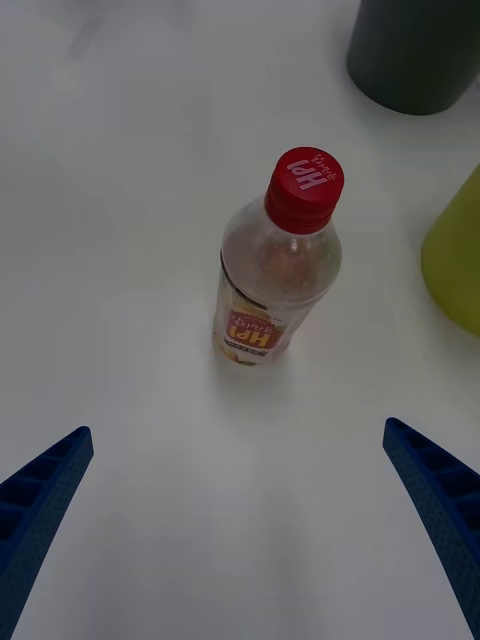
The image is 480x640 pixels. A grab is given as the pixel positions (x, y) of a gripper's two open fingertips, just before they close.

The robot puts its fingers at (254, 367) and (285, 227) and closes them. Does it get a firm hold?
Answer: No

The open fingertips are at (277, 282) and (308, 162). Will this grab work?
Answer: Yes

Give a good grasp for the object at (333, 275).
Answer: [[223, 216], [357, 246]]

